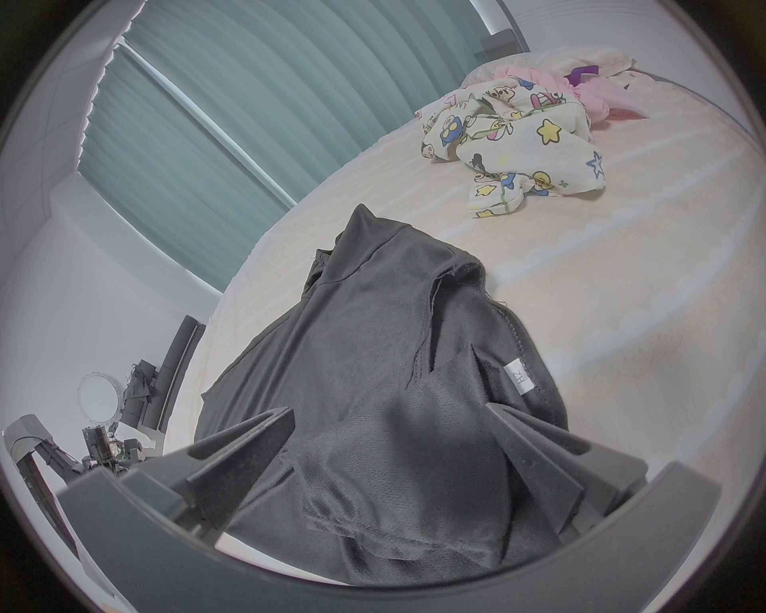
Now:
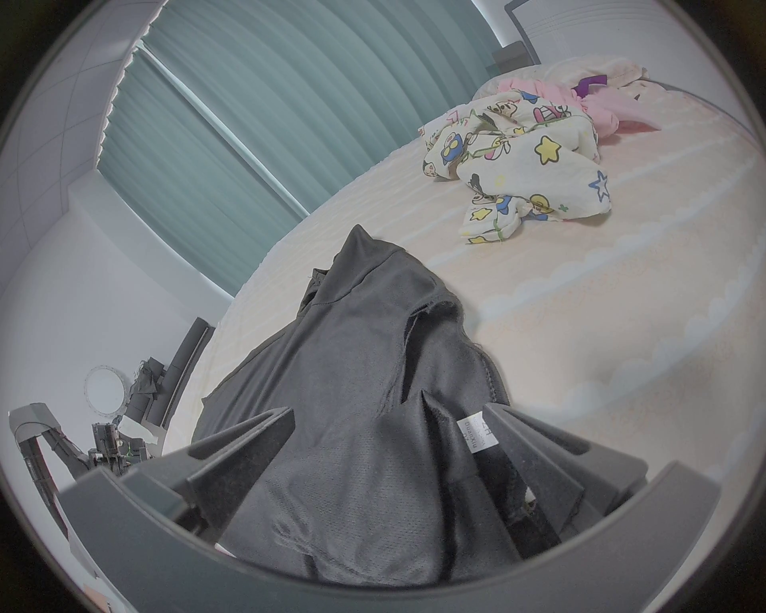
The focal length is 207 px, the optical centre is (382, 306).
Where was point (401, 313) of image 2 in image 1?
[418, 282]
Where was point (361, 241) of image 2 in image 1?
[365, 220]
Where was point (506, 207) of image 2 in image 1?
[511, 183]
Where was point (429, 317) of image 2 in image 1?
[449, 282]
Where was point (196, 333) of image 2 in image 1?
[186, 331]
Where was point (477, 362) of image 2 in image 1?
[500, 320]
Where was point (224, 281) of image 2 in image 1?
[212, 276]
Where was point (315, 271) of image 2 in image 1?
[318, 251]
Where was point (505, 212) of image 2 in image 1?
[511, 187]
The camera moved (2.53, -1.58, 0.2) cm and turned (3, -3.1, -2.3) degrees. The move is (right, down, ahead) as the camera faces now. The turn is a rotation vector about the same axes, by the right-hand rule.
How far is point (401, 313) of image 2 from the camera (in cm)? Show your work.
In image 1: (418, 282)
Lens distortion: small
Corrected for the turn = (418, 282) rotated by (-3, 3.1, 2.3) degrees = (430, 294)
Shift in x = 430 - 401 = 29 px
Pixels from centre = 430 - 382 = 48 px
Depth = (focal length · move right - pixels from centre · move ahead) / shift = (207 · 2.53 - 48 · 0.2) / 29 = (523.71 - 9.6) / 29 = 514.11 / 29 = 17.7 cm
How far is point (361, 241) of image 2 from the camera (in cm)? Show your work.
In image 1: (365, 220)
Lens distortion: small
Corrected for the turn = (365, 220) rotated by (-3, 3.1, 2.3) degrees = (380, 232)
Shift in x = 380 - 361 = 19 px
Pixels from centre = 380 - 382 = -2 px
Depth = (focal length · move right - pixels from centre · move ahead) / shift = (207 · 2.53 - (-2) · 0.2) / 19 = (523.71 - (-0.4)) / 19 = 524.11 / 19 = 27.6 cm
